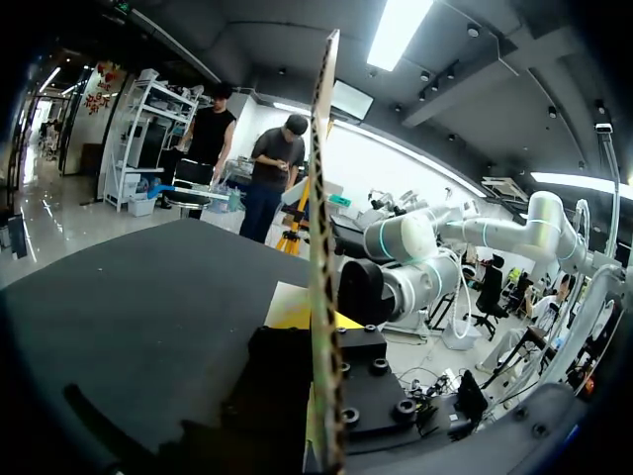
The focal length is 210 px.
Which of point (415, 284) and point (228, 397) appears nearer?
point (228, 397)

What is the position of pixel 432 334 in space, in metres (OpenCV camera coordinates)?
(1.250, 1.121, 1.836)

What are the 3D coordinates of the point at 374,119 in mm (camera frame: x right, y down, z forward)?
(1253, -2527, 4070)

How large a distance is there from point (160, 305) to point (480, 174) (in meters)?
6.150

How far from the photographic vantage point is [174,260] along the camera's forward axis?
1.321 ft

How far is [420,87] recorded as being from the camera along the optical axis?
2680 millimetres

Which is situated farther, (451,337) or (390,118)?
(390,118)

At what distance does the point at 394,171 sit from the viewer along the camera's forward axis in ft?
15.251

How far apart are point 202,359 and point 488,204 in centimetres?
684.4

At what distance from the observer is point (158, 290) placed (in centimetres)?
29.1

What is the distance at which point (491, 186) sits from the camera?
3913mm

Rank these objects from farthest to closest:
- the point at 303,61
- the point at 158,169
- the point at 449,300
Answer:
the point at 303,61 → the point at 158,169 → the point at 449,300

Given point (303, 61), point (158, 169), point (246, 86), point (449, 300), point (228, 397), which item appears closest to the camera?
point (228, 397)

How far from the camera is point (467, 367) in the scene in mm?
1328

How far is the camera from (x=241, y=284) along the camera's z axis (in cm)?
43.7

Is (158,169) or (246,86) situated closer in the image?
(158,169)

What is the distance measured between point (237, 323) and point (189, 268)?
0.190 m

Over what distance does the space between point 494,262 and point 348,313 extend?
304.6cm

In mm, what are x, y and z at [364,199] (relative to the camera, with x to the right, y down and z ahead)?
(1083, -773, 4783)

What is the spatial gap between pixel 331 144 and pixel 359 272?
4.793 m

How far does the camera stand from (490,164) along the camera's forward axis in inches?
155.84

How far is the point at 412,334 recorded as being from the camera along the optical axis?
175.8 cm

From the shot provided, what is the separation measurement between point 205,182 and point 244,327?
5.313ft
